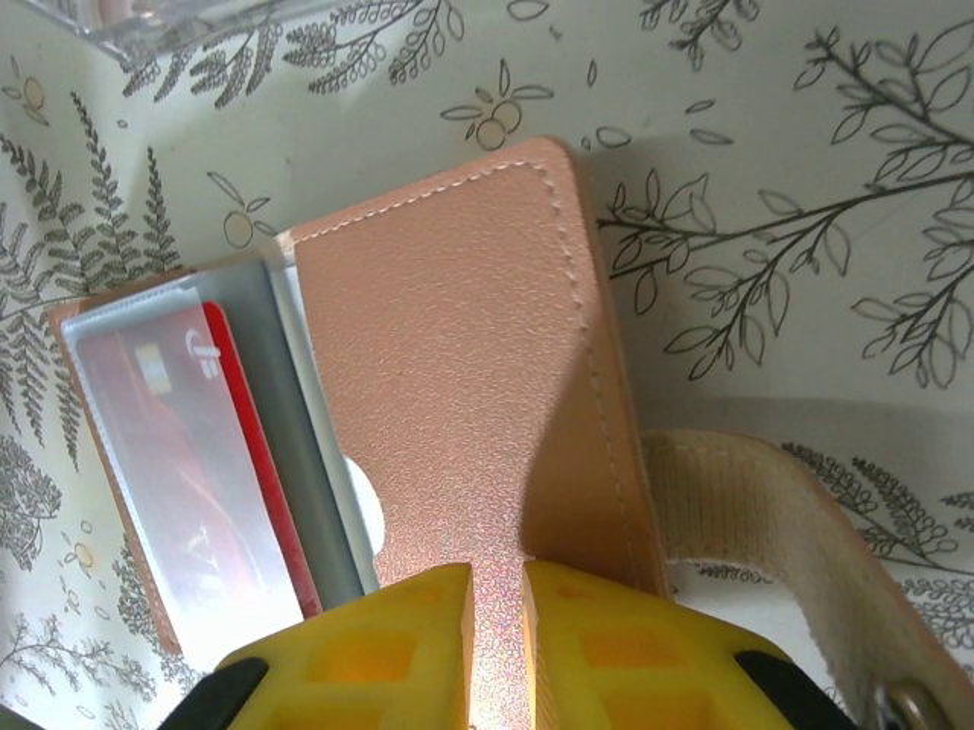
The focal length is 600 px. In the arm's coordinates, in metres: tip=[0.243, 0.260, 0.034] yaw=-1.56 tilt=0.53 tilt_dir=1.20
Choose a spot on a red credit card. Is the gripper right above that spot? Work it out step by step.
Red credit card: at (163, 379)
Spot straight below the gripper: (504, 584)
Offset right in the image: about -0.082 m
Offset up in the image: about 0.025 m
Image right, in the arm's axes = (cos(yaw), sin(yaw)) = (cos(-1.56), sin(-1.56)) = (0.011, -1.000)
Image up, in the arm's axes = (-sin(yaw), cos(yaw)) = (1.000, 0.011)
Move = offset right * image right + offset up * image up = -0.082 * (0.011, -1.000) + 0.025 * (1.000, 0.011) = (0.024, 0.082) m
Goal = tip + move = (0.243, 0.260) + (0.024, 0.082) = (0.267, 0.342) m
Distance to move = sqrt(0.024^2 + 0.082^2) = 0.085 m
Lined up (within 0.02 m)? 0.085 >= 0.02, so no
